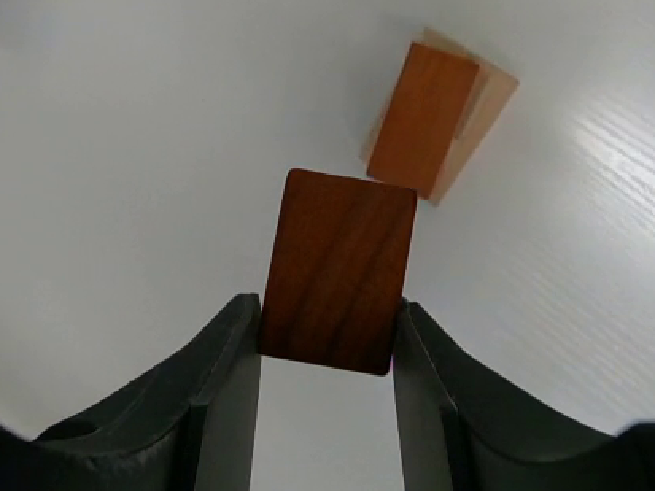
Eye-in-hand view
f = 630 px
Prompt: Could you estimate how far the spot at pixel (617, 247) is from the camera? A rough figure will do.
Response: 31 centimeters

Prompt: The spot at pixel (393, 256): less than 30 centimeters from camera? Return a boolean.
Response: true

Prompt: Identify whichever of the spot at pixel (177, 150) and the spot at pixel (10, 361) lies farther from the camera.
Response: the spot at pixel (10, 361)

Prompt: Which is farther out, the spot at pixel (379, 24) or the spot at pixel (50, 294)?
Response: the spot at pixel (50, 294)

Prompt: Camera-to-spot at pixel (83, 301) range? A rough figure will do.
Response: 43 centimeters

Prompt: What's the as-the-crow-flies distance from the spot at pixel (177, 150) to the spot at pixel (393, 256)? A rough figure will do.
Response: 27 centimeters

